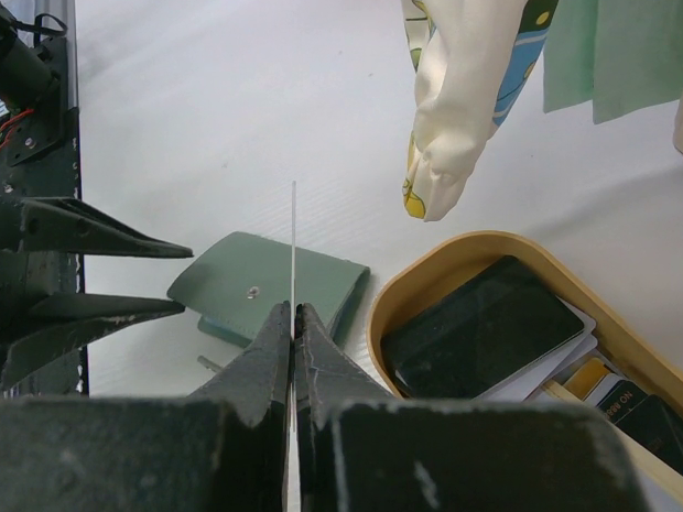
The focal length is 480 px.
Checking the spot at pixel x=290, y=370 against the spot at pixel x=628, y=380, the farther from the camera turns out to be the spot at pixel x=628, y=380.
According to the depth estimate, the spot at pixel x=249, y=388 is 3 inches from the camera.
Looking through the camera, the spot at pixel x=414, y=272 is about 10 inches away.
